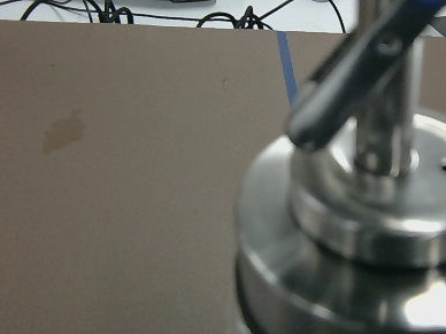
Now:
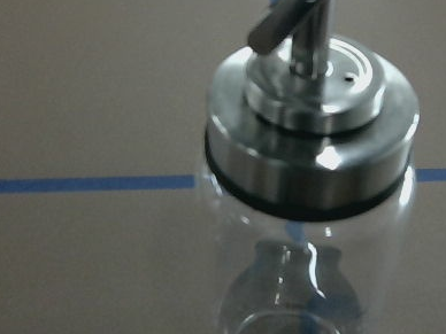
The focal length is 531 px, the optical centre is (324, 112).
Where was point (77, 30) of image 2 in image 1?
[91, 197]
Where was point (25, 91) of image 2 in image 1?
[39, 295]
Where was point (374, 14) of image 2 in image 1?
hidden
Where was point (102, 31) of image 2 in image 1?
[120, 197]
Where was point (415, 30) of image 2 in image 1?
out of view
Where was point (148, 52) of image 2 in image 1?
[175, 225]
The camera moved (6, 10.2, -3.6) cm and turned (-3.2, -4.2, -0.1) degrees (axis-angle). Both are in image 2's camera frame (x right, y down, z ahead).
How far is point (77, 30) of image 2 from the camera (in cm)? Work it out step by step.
Same point in image 1: (91, 197)
Lens distortion: small
Corrected for the turn = (91, 197) rotated by (3.2, 4.2, 0.1) degrees = (137, 164)
Parallax in y = 164 − 30 = 134 px
Pixels from centre = 164 − 112 = 52 px
Depth = (focal length × move down − pixels from centre × move ahead) / parallax = (531 × 10.2 − 52 × (-3.6)) / 134 = (5416.2 − (-187.2)) / 134 = 5603.4 / 134 = 41.8 cm
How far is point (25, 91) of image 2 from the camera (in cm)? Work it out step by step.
Same point in image 1: (39, 295)
Lens distortion: small
Corrected for the turn = (39, 295) rotated by (3.2, 4.2, 0.1) degrees = (91, 256)
Parallax in y = 256 − 91 = 165 px
Pixels from centre = 256 − 112 = 144 px
Depth = (focal length × move down − pixels from centre × move ahead) / parallax = (531 × 10.2 − 144 × (-3.6)) / 165 = (5416.2 − (-518.4)) / 165 = 5934.6 / 165 = 36.0 cm
